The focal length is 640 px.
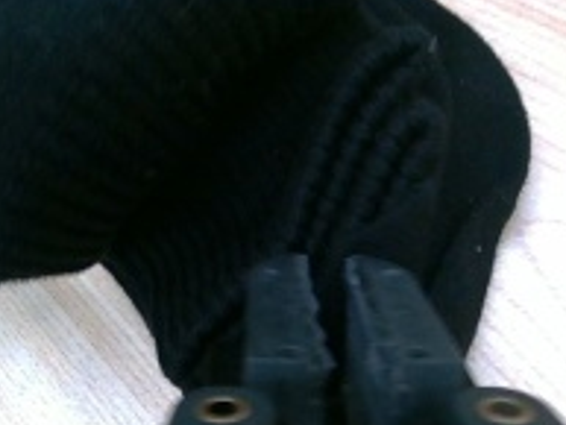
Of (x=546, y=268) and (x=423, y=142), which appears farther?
(x=546, y=268)

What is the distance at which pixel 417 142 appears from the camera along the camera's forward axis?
99 mm

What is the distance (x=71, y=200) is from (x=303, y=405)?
41 millimetres

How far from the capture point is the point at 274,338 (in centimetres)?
7.0

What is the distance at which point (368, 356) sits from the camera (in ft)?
0.23

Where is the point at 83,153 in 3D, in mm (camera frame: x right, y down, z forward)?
(-25, -7, 80)

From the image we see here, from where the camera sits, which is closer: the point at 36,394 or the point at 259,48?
the point at 259,48

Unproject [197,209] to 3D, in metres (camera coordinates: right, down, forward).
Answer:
(-0.013, 0.000, 0.101)

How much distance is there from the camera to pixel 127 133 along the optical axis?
0.08m

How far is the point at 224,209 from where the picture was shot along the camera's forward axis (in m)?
0.10

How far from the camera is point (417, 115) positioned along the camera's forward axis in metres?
0.10

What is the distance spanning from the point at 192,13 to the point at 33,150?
2.5 centimetres

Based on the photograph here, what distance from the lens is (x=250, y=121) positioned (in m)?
0.10

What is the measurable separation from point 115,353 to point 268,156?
6.9cm

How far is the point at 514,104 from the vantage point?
125mm

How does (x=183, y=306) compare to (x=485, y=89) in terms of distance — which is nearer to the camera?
(x=183, y=306)

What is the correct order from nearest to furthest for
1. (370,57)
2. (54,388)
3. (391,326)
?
(391,326) → (370,57) → (54,388)

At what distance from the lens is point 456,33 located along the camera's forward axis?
0.13 meters

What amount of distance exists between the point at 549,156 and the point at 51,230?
94mm

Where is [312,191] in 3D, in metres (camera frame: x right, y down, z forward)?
(0.004, -0.003, 0.095)

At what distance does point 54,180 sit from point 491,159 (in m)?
0.07

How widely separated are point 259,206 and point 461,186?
37mm

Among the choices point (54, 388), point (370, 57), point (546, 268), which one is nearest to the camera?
point (370, 57)
